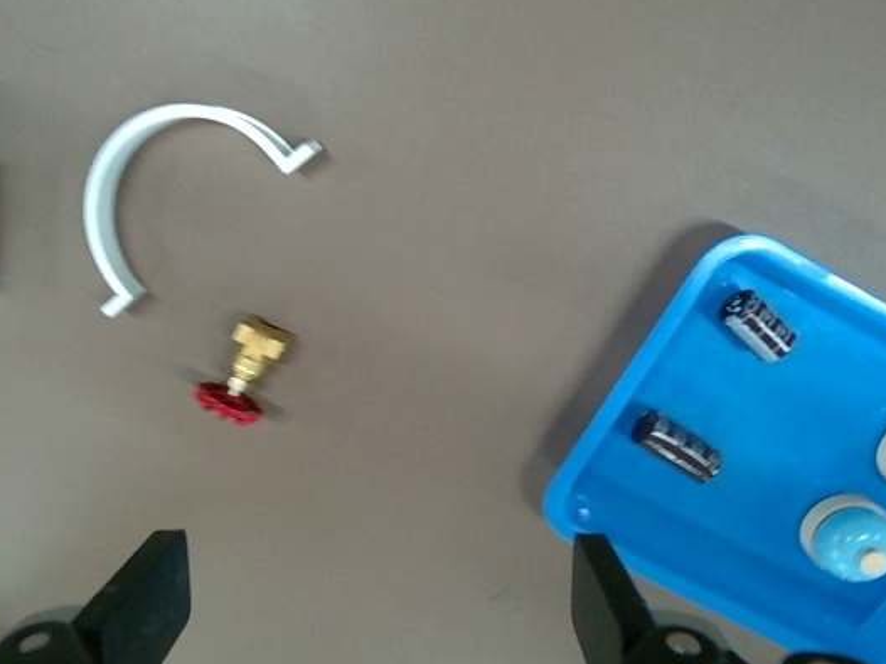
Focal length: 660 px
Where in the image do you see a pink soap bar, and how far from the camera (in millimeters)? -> no pink soap bar in view
